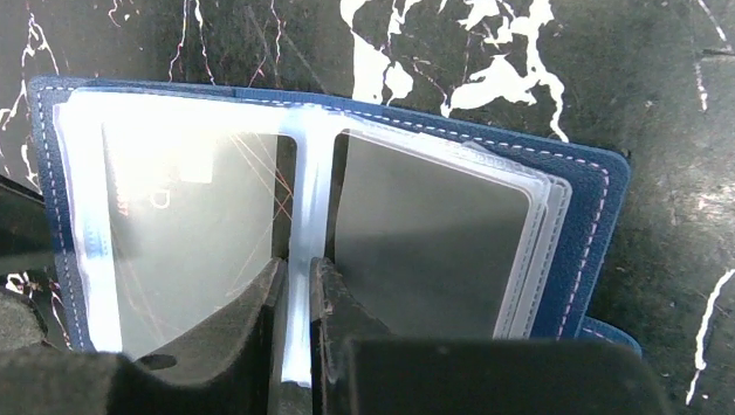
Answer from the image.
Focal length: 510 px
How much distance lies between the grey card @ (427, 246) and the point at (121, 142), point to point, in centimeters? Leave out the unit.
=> 8.9
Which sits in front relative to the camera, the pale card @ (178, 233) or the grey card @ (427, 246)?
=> grey card
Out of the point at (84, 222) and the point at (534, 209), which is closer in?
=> point at (534, 209)
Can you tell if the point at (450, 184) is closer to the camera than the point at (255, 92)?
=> Yes.
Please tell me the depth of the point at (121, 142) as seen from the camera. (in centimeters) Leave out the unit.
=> 13.7
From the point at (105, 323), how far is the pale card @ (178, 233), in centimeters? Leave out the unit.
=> 4.2
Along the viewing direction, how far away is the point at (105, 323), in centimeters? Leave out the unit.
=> 15.8
